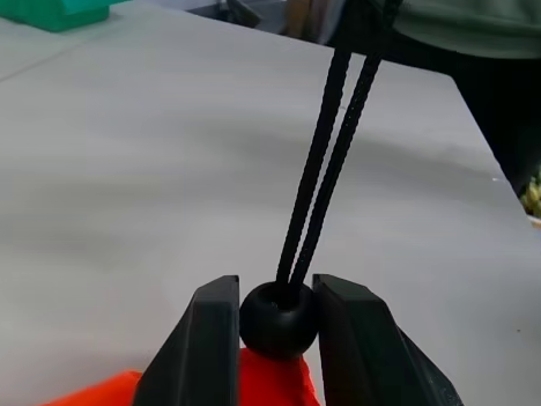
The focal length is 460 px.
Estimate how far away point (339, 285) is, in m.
0.09
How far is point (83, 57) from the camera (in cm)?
40.4
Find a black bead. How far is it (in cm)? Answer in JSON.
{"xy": [279, 330], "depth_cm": 9.1}
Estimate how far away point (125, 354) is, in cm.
16.4
